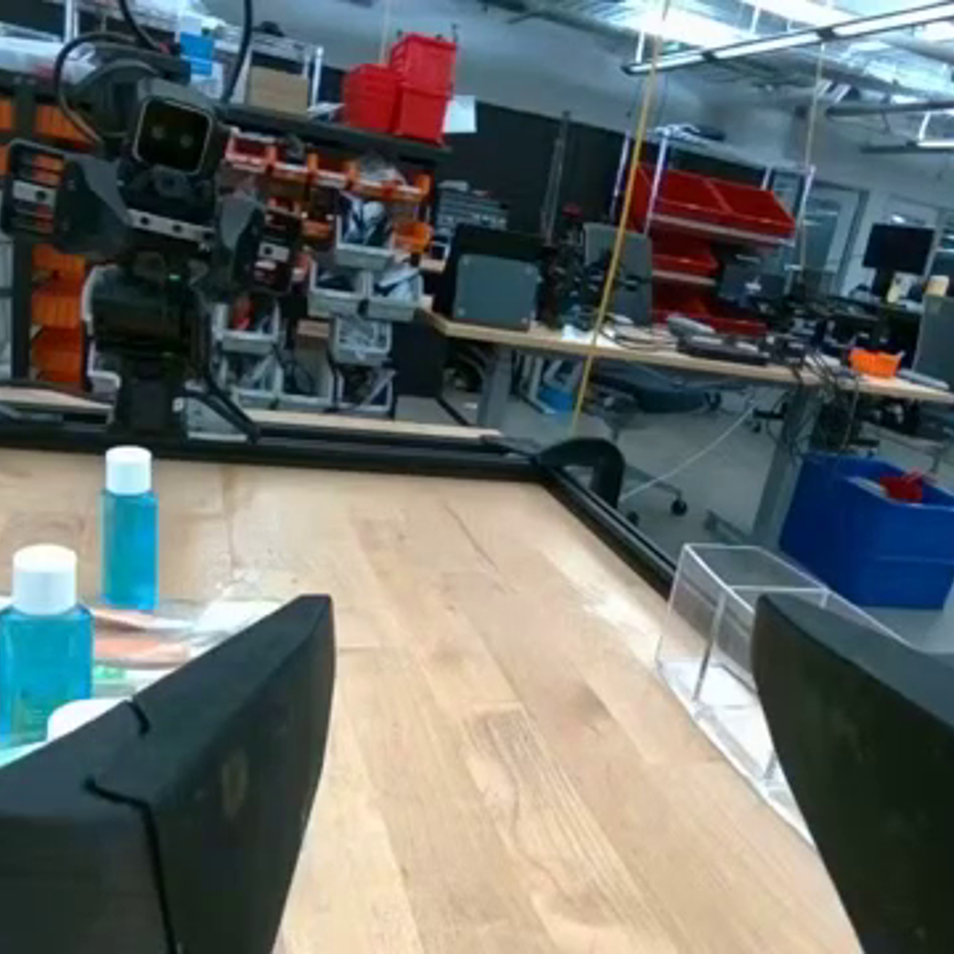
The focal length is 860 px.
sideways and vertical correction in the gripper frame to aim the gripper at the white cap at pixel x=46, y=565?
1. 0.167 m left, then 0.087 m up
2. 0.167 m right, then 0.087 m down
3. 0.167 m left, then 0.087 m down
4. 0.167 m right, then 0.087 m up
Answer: 3
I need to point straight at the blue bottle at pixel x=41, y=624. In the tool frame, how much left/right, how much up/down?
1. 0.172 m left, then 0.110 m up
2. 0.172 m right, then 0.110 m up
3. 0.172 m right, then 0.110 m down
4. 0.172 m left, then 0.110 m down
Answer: 4
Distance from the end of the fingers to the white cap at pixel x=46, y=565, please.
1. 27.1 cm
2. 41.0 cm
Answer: 1
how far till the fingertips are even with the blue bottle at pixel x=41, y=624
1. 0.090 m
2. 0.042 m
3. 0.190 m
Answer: 3
